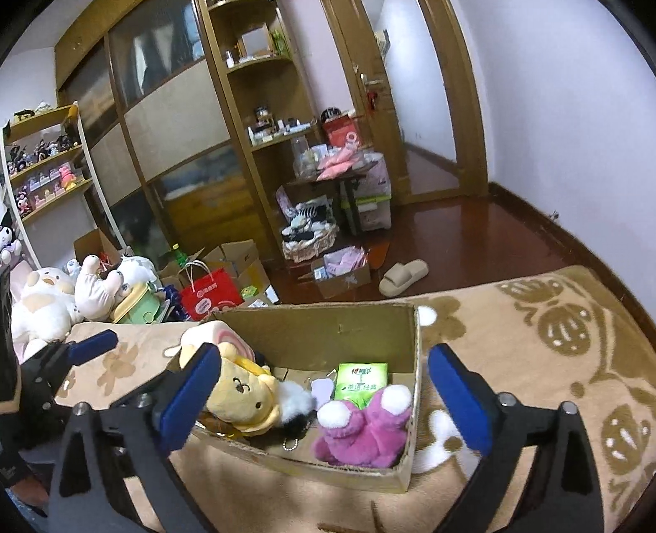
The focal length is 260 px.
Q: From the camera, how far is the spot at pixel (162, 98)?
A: 0.94 m
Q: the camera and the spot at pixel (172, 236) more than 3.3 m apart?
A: No
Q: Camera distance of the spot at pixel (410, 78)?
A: 1.36 m
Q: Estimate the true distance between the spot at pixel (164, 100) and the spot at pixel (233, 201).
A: 0.73 m
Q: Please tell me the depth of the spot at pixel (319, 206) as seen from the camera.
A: 1.38 m
